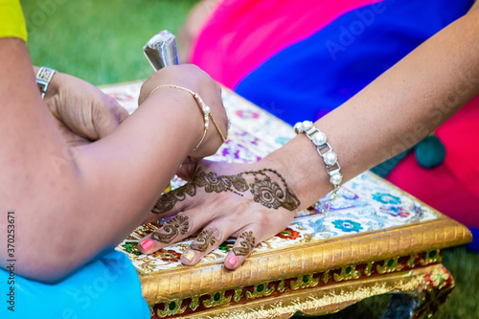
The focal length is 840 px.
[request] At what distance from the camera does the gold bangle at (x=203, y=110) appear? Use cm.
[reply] About 59.4cm.
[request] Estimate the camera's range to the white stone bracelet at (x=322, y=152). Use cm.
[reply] About 70.9cm.
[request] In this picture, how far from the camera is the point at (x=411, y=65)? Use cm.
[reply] About 71.3cm.
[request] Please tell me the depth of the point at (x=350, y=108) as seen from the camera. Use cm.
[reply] About 72.1cm.
